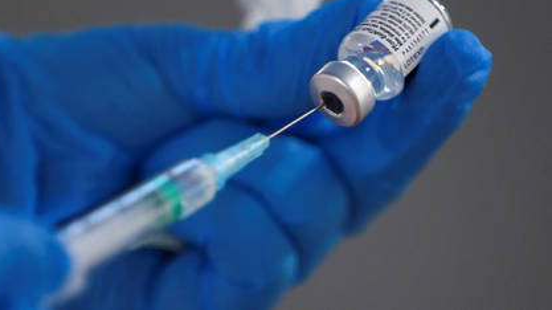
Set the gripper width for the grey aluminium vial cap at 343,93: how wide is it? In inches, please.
0.5 inches
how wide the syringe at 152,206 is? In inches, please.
0.3 inches
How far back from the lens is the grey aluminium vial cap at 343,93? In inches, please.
5.2 inches
